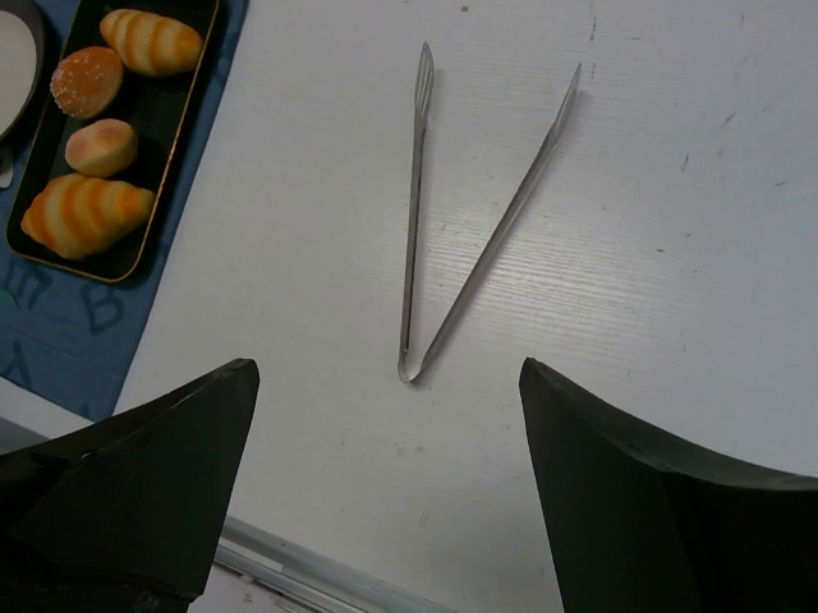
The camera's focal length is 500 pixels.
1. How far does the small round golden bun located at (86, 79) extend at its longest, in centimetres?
Around 7.7 centimetres, longest side.
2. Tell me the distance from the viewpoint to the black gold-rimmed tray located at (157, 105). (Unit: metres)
Roughly 0.507 metres.
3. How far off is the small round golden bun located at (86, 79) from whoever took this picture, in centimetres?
Roughly 48.4 centimetres.
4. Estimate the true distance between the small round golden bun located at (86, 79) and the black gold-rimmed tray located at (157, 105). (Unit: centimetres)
Estimated: 6.5 centimetres.
